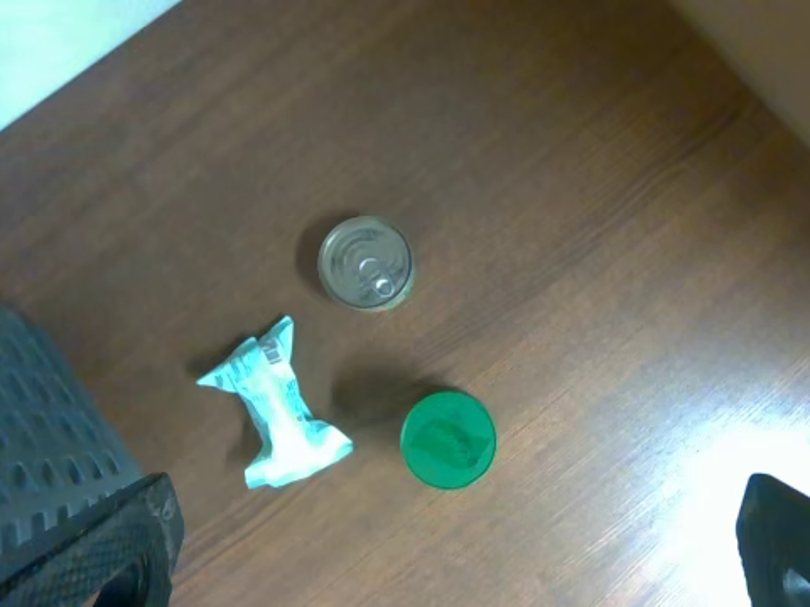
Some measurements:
The forward distance from the fingertips along the gripper's axis to the green lid near (451, 435) is 9.0 inches.
In the left-right direction, the green lid near (451, 435) is displaced from the claw by 0.4 inches to the left.
